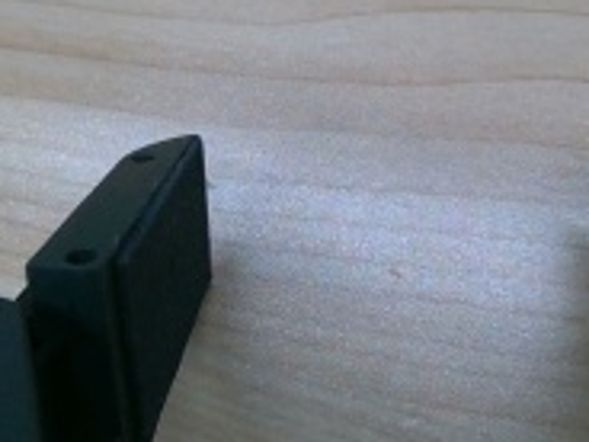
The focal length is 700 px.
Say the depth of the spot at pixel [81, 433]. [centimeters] 7.0 centimeters
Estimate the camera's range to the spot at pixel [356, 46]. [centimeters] 12.4 centimeters
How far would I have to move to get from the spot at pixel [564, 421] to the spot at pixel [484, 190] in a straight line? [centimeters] 3.6 centimeters
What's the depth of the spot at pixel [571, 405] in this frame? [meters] 0.096 meters
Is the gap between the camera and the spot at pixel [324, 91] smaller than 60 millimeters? no
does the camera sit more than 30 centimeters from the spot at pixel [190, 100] no
